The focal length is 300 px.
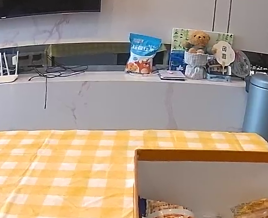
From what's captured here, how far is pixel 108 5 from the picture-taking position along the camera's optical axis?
1807mm

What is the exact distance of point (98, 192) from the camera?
0.479 meters

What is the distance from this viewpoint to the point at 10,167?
560 millimetres

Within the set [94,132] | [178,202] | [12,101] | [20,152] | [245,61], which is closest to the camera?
[178,202]

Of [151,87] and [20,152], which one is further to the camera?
[151,87]

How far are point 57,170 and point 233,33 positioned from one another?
164.0cm

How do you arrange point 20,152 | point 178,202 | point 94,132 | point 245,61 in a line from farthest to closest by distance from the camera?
1. point 245,61
2. point 94,132
3. point 20,152
4. point 178,202

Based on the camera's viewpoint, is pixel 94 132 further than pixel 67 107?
No

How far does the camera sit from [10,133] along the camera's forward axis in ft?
2.346

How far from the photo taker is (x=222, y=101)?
1.724m

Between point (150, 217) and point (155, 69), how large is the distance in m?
1.616

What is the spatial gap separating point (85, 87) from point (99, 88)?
0.082 meters

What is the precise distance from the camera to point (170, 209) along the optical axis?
35.0 centimetres

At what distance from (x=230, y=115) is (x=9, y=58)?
4.637 ft

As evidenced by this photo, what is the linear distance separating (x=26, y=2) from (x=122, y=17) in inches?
23.22

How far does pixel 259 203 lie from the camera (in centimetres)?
36.4

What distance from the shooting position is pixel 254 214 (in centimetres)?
34.2

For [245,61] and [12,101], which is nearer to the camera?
[12,101]

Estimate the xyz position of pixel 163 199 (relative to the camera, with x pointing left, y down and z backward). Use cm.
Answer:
(-3.8, 11.8, -38.9)

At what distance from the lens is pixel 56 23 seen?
183.8 centimetres

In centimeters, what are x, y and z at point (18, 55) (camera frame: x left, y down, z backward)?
(73.7, -36.6, -186.0)

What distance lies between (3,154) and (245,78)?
4.623 feet

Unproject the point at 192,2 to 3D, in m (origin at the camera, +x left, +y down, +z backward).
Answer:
(-0.341, -0.677, -1.809)
